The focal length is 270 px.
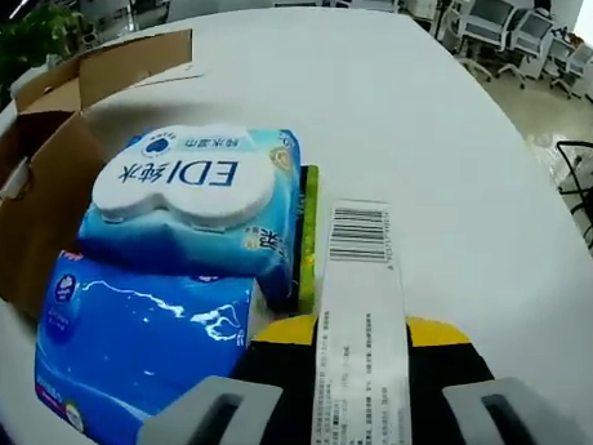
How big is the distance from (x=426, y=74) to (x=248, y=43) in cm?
34.5

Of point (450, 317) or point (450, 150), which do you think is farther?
point (450, 150)

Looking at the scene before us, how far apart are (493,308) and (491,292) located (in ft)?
0.042

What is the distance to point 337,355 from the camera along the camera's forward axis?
7.4 cm

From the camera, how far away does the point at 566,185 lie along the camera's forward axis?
123.8 cm

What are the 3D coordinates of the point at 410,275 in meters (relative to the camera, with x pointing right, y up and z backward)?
(0.072, -0.035, -0.161)

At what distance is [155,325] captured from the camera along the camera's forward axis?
9.3cm

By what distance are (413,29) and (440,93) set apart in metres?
0.433

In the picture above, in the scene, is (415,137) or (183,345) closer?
(183,345)

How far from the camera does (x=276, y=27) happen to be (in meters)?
0.519

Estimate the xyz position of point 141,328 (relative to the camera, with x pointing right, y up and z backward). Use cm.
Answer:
(-6.5, -4.3, -9.1)

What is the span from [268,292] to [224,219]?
0.131 ft

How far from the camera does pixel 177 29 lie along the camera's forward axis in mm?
641

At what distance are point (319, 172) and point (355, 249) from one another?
124 millimetres

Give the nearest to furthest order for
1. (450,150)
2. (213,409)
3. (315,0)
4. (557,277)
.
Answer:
1. (213,409)
2. (557,277)
3. (450,150)
4. (315,0)

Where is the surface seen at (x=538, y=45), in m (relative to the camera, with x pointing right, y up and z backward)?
(2.667, 2.021, -1.645)

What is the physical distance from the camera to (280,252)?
0.398 ft

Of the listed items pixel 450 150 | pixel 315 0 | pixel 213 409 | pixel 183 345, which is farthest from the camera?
pixel 315 0

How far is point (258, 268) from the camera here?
11.5cm

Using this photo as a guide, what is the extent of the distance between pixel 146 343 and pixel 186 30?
0.294 metres

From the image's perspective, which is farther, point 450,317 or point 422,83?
point 422,83

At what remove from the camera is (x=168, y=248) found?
120 mm

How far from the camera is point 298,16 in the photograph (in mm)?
604
